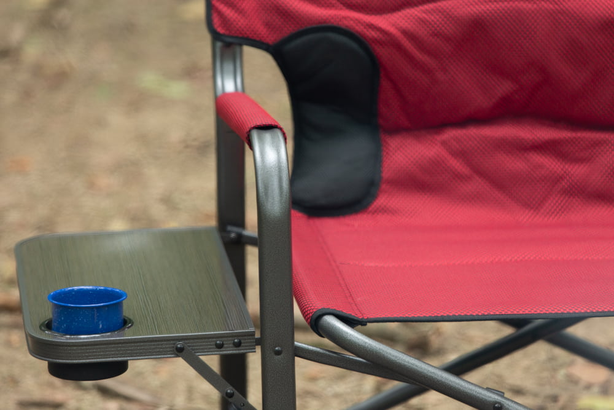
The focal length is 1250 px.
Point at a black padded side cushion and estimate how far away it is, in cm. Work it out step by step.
Location: (331, 120)
Endpoints: (324, 26), (341, 214)
Apparent span = √((341 − 324)² + (214 − 26)²) = 189 px
Physical span ≈ 26.3 cm
Depth = focal length × physical span / apparent span = 1250 × 26.3 / 189 = 173.9 cm
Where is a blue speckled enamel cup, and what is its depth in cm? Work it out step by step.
Location: (86, 310)
Endpoints: (51, 311), (123, 308)
Apparent span = √((123 − 51)² + (311 − 308)²) = 72 px
Physical span ≈ 7.4 cm
Depth = focal length × physical span / apparent span = 1250 × 7.4 / 72 = 128.5 cm
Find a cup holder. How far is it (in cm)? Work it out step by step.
Location: (107, 334)
Endpoints: (40, 329), (134, 323)
Apparent span = √((134 − 40)² + (329 − 323)²) = 94 px
Physical span ≈ 9.9 cm
Depth = focal length × physical span / apparent span = 1250 × 9.9 / 94 = 131.6 cm
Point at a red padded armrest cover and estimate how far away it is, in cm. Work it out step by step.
Location: (244, 114)
Endpoints: (215, 99), (285, 137)
Apparent span = √((285 − 215)² + (137 − 99)²) = 80 px
Physical span ≈ 8.9 cm
Depth = focal length × physical span / apparent span = 1250 × 8.9 / 80 = 139.1 cm
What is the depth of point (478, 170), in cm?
176.6
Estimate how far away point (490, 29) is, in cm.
174.1
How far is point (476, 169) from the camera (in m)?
1.77
